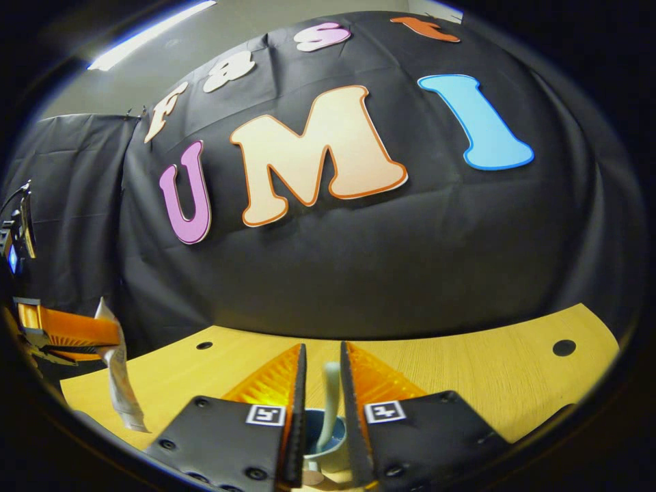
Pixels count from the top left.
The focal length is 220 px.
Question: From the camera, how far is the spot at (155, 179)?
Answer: 61.5 cm

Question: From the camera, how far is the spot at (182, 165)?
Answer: 55.1 cm

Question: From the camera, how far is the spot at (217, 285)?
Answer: 58.0 cm

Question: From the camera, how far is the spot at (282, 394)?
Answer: 7.1 cm

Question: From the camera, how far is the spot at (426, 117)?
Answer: 35.3 cm

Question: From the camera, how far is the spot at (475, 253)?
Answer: 35.1 cm

